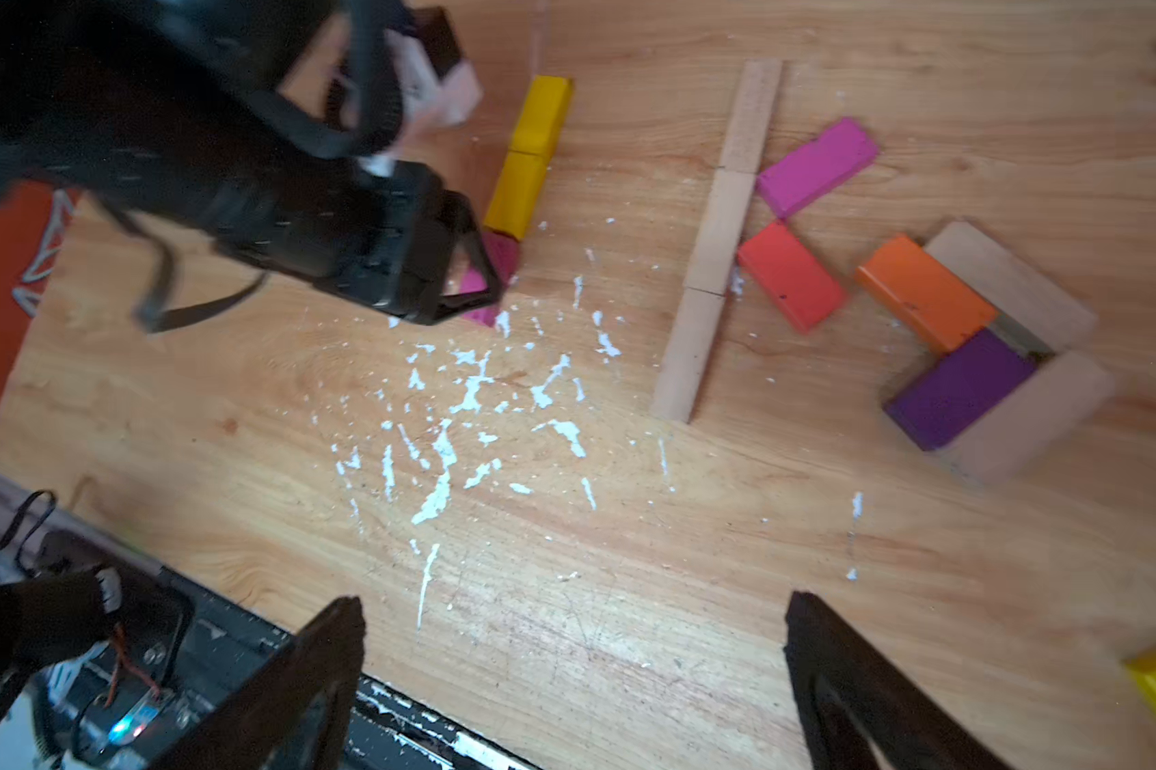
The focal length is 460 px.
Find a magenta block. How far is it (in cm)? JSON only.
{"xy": [838, 154], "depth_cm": 27.4}
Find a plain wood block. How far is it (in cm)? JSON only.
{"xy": [988, 268], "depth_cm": 24.0}
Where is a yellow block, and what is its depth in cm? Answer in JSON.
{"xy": [519, 185], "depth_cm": 33.8}
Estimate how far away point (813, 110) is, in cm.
29.8
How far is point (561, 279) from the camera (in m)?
0.328
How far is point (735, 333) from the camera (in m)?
0.285
